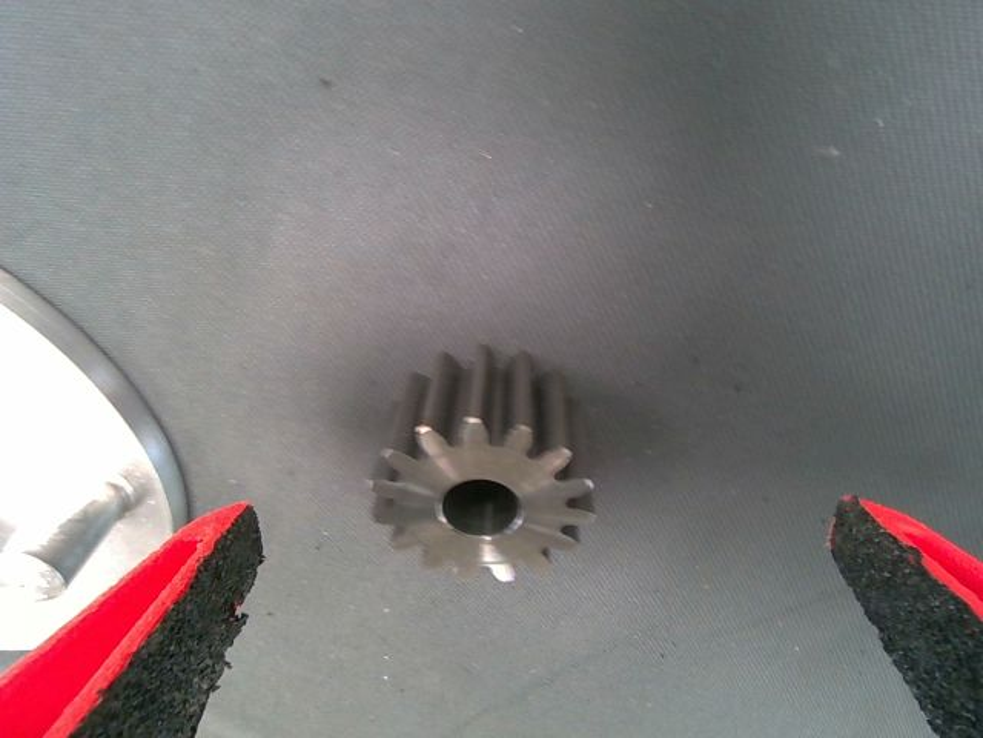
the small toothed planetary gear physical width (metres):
0.036
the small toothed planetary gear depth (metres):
0.103
